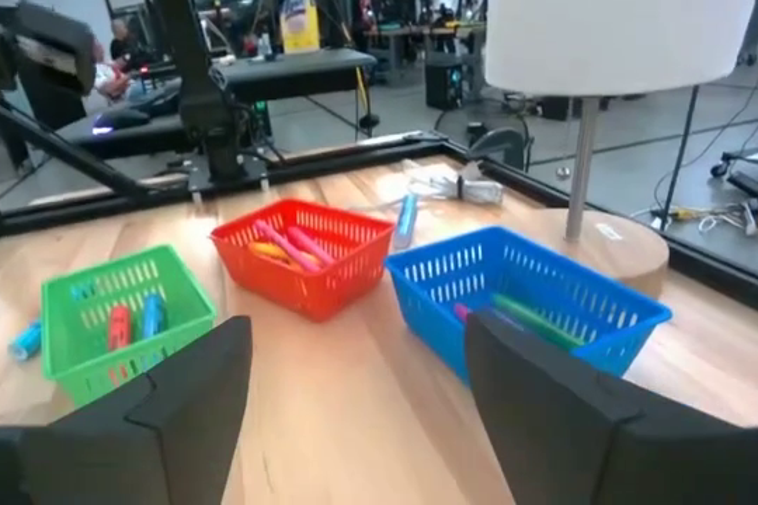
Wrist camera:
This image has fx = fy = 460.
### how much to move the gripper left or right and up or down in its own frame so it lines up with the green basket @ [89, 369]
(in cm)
Move the gripper 15.3 centimetres left and 11.0 centimetres down.

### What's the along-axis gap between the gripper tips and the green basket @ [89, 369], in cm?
That'd be 14.3 centimetres.

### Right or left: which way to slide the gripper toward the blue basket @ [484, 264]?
I'd say right.

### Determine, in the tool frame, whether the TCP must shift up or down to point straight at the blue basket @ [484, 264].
For pointing at the blue basket @ [484, 264], the required vertical shift in gripper coordinates is down.

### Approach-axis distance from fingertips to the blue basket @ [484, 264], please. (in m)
0.263 metres or so.

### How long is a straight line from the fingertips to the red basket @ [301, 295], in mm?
About 273 millimetres straight-line.

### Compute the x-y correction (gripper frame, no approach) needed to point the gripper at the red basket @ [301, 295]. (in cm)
The alignment correction needed for the red basket @ [301, 295] in the gripper's own frame is 2.4 centimetres left and 10.9 centimetres down.

